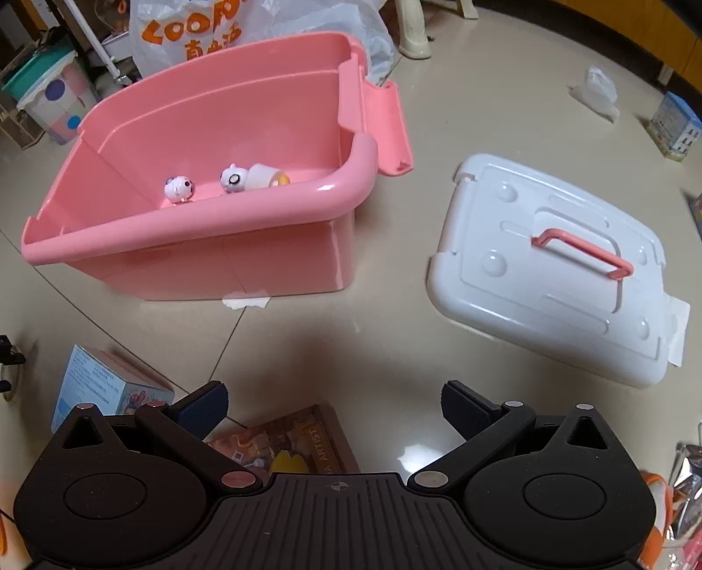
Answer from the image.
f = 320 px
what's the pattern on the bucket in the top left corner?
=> It has coloured dots on a pale background.
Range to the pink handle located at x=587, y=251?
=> 221 mm.
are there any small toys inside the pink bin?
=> Yes, there are small white toys in it.
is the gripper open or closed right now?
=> The gripper is open, with its two fingers well apart.
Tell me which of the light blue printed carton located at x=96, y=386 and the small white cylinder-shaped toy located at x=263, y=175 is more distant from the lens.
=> The small white cylinder-shaped toy.
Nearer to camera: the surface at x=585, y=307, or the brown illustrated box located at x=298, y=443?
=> The brown illustrated box located at x=298, y=443.
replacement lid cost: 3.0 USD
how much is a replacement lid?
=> 3.0 USD
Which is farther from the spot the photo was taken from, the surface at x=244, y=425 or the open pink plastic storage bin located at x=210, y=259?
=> The surface at x=244, y=425.
